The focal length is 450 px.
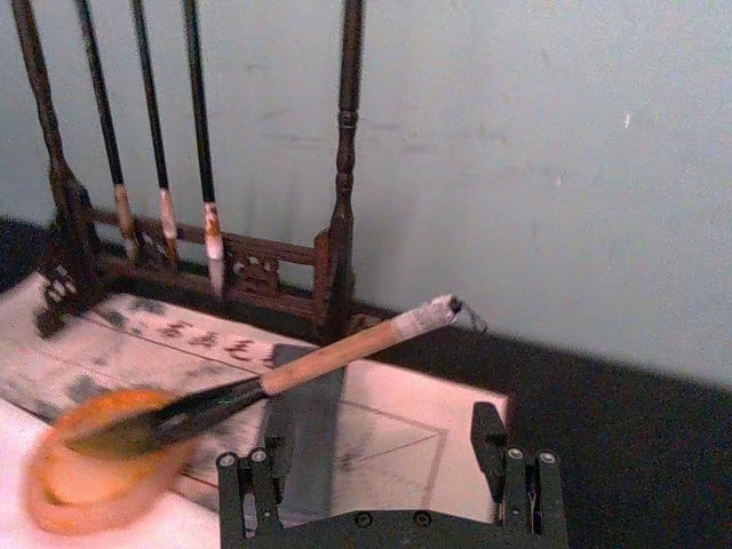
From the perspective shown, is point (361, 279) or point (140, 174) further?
point (140, 174)

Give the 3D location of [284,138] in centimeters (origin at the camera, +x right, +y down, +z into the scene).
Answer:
(-7.6, -13.1, 43.4)

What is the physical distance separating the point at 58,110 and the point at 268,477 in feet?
1.847

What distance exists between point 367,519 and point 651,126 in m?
0.348

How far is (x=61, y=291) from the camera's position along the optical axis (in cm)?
40.6

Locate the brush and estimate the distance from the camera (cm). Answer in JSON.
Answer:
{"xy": [331, 355], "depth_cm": 24.2}

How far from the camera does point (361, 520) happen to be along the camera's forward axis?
0.342 ft

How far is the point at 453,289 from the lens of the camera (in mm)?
442

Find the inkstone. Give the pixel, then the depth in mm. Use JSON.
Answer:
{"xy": [68, 503], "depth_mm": 247}

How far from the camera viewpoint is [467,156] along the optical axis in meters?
0.382

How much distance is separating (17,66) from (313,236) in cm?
39.7

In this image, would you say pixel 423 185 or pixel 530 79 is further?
pixel 423 185

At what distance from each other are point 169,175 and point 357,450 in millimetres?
370

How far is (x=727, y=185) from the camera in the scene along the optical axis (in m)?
0.326

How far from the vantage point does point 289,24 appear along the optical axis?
38.3 centimetres

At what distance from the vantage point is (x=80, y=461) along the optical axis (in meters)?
0.268

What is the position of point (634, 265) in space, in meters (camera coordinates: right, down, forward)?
(0.226, -0.008, 0.374)

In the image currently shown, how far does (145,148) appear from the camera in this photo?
497 mm

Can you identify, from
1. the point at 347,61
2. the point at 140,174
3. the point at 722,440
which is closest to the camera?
the point at 347,61
